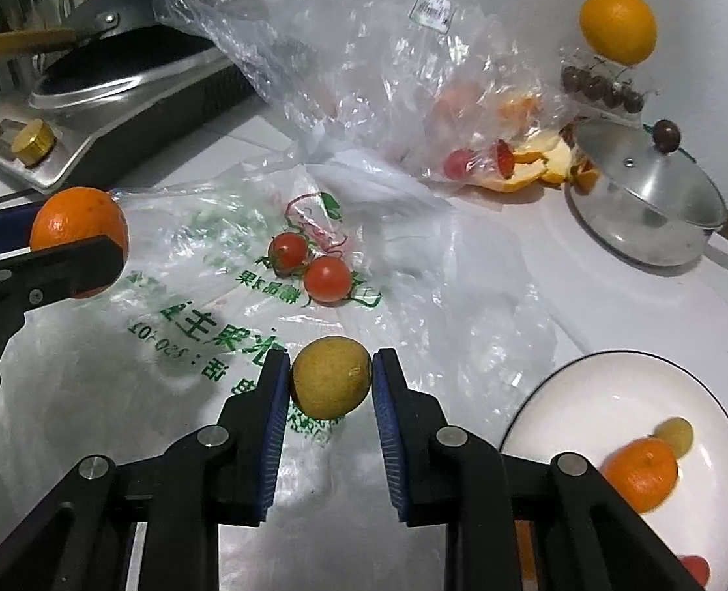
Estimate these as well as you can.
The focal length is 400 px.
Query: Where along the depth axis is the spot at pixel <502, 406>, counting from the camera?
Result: 190 millimetres, roughly.
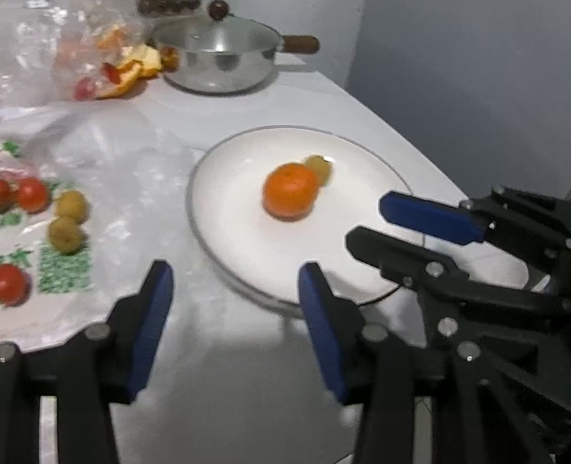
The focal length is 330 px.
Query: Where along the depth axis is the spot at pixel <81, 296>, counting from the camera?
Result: 179 millimetres, roughly.
